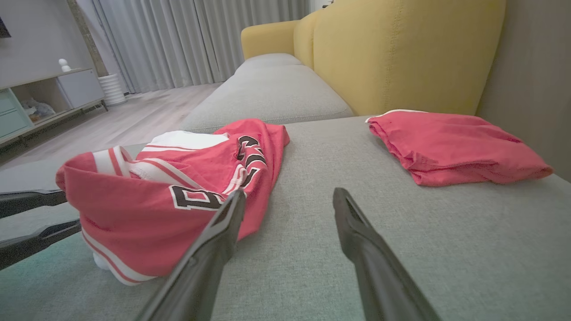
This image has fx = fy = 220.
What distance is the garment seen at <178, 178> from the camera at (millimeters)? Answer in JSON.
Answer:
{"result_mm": 185}
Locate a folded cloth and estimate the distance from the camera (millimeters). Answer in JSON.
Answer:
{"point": [450, 147], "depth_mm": 259}
